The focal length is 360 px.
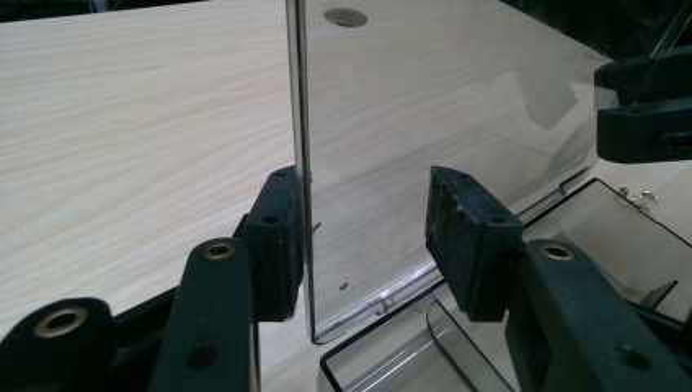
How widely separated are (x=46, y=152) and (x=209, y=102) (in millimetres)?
107

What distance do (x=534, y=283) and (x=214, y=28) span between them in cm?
36.8

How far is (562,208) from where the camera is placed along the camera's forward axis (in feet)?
0.681

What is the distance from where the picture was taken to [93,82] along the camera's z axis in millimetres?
267

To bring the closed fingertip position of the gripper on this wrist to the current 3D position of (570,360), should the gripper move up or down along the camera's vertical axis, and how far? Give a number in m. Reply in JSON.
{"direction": "down", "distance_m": 0.022}

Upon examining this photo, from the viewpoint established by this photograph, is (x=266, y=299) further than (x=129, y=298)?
No

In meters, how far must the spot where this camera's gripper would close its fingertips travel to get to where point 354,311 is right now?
0.037

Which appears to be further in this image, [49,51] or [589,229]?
[49,51]

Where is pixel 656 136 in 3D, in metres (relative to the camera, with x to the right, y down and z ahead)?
(0.119, -0.023, 0.134)

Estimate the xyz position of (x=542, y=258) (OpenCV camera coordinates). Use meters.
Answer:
(0.036, 0.012, 0.065)

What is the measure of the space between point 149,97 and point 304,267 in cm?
23.8

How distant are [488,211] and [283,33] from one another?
1.109ft

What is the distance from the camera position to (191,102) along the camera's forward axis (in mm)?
267

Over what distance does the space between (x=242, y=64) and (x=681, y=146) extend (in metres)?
0.295

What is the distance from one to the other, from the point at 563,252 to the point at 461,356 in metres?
0.111

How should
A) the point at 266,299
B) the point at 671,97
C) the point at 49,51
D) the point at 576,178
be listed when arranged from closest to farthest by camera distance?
the point at 266,299 < the point at 671,97 < the point at 576,178 < the point at 49,51

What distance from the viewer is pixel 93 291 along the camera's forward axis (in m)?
0.167

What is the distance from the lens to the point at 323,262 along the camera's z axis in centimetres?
9.6

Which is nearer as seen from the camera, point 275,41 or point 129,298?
point 129,298

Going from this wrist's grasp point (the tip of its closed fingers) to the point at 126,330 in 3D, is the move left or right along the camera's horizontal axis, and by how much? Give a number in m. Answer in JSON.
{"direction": "left", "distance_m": 0.049}

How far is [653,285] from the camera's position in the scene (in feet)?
0.625

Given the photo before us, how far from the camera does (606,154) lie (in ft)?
0.485

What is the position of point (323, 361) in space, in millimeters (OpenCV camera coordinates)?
(-7, 54, 116)

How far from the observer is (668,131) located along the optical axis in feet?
0.434

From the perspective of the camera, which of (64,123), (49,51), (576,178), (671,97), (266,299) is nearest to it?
(266,299)

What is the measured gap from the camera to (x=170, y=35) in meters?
0.324

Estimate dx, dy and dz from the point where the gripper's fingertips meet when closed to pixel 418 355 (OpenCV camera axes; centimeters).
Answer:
(2.4, 7.3, 5.4)
